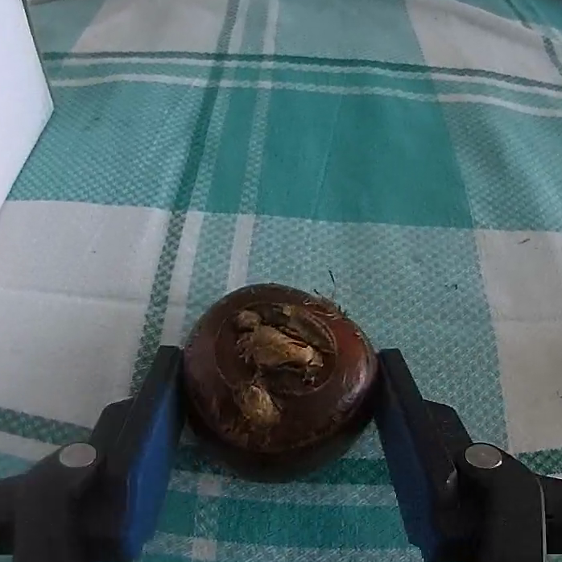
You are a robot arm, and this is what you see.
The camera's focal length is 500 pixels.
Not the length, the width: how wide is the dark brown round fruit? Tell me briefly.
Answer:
Somewhere near 1.6 in.
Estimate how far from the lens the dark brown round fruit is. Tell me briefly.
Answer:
3.9 in.
